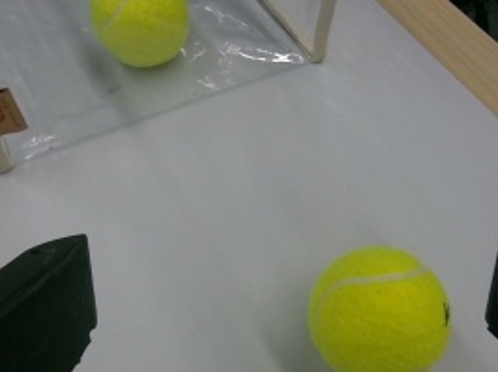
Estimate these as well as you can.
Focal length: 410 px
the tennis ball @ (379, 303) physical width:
6 cm
